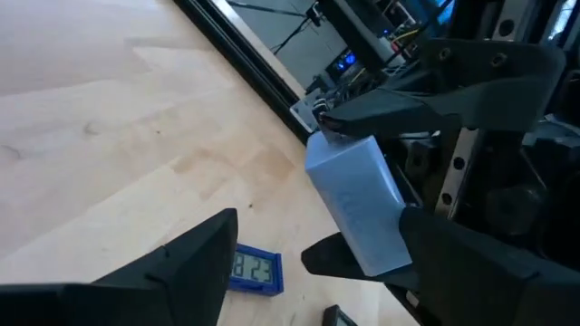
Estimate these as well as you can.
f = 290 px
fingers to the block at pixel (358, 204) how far 0.016 m
